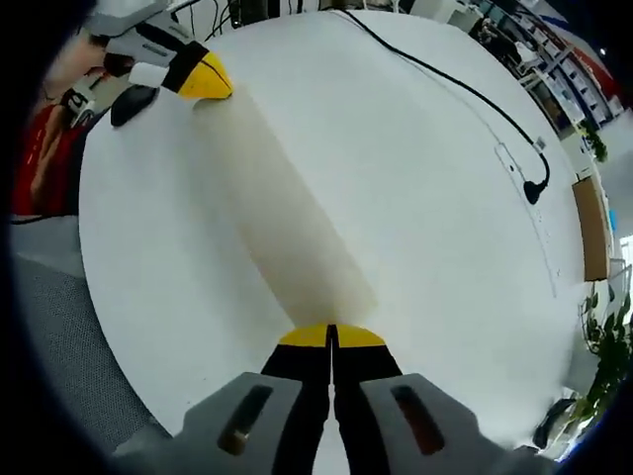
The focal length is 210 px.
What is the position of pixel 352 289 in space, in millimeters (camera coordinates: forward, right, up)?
(154, 19, -44)

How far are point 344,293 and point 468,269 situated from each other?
0.410 ft

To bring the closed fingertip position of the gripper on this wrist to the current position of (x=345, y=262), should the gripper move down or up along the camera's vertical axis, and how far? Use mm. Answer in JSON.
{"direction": "up", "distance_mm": 32}

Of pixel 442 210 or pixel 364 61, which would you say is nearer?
pixel 442 210

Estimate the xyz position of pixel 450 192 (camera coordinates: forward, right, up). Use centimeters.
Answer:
(18.3, 12.4, 3.9)

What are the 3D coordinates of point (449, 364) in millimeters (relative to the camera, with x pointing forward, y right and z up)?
(147, 118, -129)

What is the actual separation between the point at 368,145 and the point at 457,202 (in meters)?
0.11

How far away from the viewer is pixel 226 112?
176mm

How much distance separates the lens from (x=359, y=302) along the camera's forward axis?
0.15 meters

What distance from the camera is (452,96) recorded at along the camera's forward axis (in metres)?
0.22

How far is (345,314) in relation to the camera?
0.15 m

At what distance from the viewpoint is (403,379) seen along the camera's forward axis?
0.05 m

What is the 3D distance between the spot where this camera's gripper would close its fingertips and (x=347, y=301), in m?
0.03

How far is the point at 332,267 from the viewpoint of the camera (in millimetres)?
157

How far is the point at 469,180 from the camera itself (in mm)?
190

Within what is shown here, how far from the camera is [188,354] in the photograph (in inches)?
5.03

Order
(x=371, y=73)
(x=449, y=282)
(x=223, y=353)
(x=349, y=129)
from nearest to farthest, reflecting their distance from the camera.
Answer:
(x=223, y=353) < (x=449, y=282) < (x=349, y=129) < (x=371, y=73)

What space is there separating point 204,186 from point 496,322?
32.7 centimetres

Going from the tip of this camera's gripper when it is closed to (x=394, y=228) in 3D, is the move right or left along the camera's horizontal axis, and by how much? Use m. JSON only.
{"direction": "right", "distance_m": 0.044}

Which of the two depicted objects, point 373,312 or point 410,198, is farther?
point 410,198

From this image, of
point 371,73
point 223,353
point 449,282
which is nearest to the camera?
point 223,353

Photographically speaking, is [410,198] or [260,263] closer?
[260,263]

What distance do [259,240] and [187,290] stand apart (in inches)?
3.05

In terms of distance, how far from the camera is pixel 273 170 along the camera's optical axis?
16.7cm

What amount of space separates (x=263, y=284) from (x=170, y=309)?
93 mm

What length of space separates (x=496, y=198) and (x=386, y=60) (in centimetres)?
24.4

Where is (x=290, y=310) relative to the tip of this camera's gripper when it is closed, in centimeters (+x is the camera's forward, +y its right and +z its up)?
(1.9, -3.9, -0.3)
